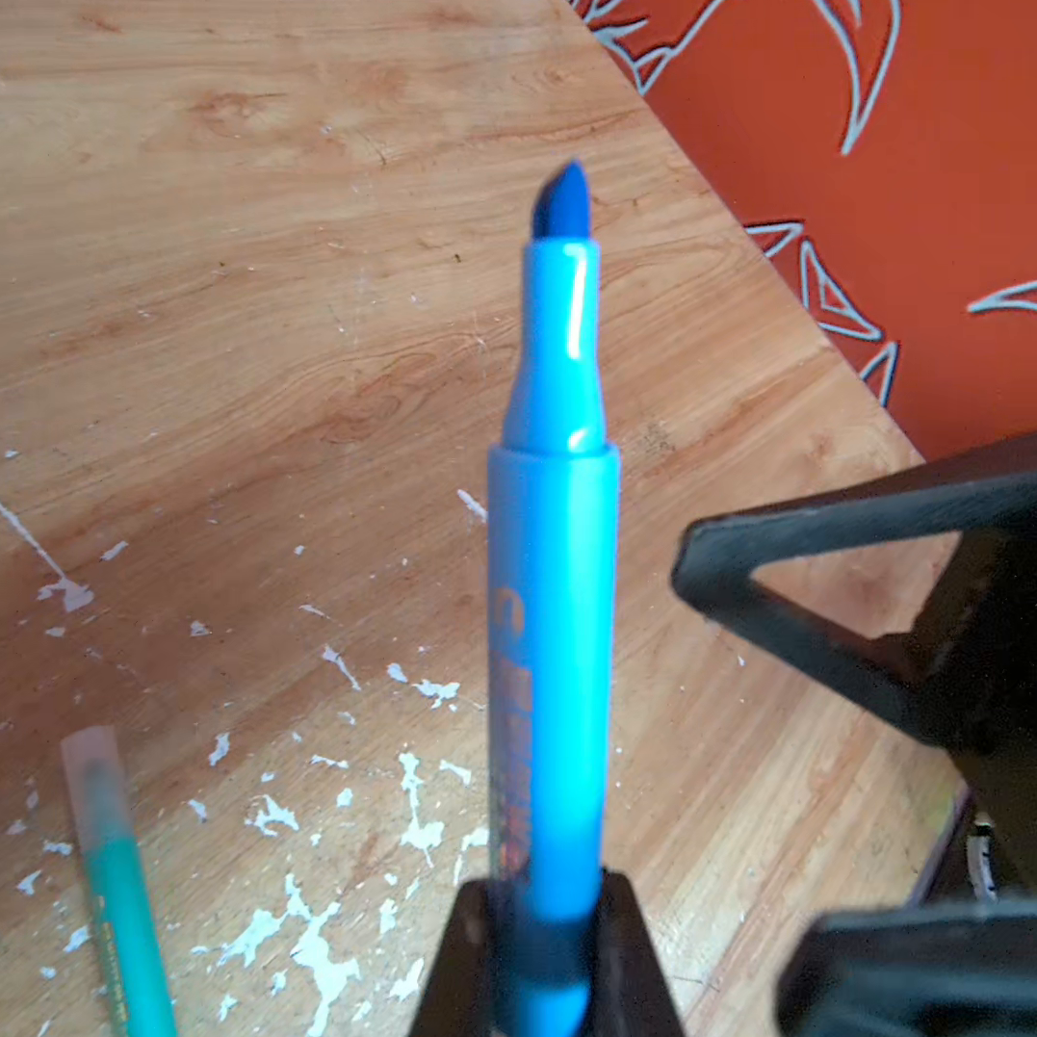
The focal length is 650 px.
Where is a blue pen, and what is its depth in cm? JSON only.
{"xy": [552, 458], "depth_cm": 6.6}
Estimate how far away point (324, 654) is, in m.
0.272
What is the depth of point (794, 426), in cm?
47.9
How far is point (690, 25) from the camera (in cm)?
59.8
